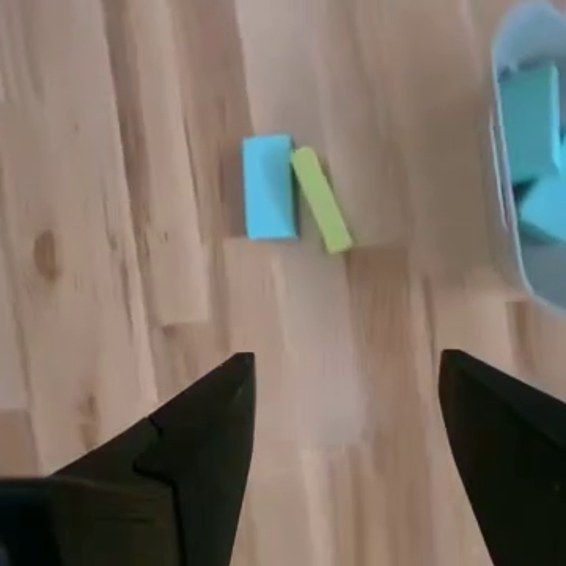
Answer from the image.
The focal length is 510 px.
[request] Moving the center of a region of interest from the yellow-green block located at column 315, row 183 over to the blue block located at column 555, row 203, is the horizontal move to the right or left?
[reply] right
[request] Suppose a pointer is wrongly resting on the blue block located at column 555, row 203 instead of the yellow-green block located at column 315, row 183. To fix it, should it slide left or right in the picture?
[reply] left
